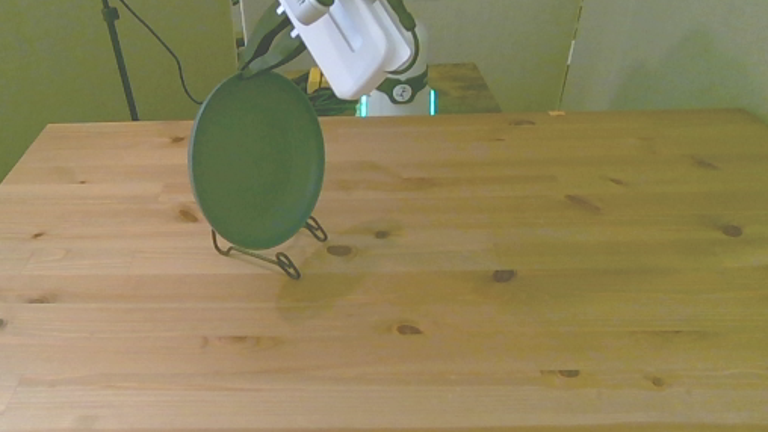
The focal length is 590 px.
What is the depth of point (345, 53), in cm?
52.1
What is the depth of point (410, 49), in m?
0.50
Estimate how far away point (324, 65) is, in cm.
53.9
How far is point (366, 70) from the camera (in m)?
0.51
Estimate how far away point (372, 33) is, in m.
0.50
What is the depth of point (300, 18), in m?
0.55
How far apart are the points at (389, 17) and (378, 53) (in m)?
0.03
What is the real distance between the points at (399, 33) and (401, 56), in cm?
1.9
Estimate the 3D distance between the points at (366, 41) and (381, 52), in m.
0.02
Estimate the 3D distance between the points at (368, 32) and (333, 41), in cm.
3.7
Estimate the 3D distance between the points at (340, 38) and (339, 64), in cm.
2.2
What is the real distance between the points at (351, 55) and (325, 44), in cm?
2.9
